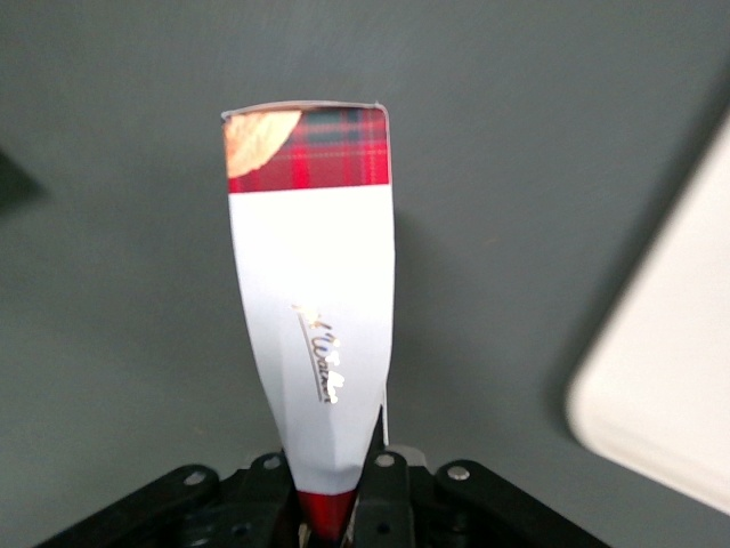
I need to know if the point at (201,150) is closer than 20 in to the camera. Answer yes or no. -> yes
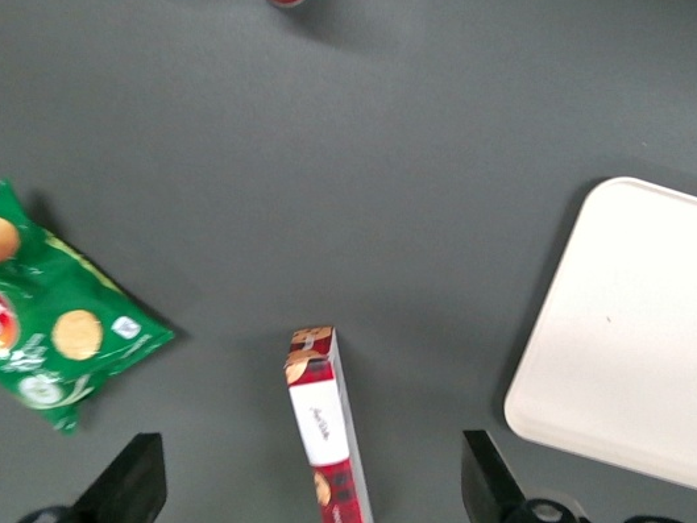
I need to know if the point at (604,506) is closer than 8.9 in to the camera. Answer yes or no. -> no
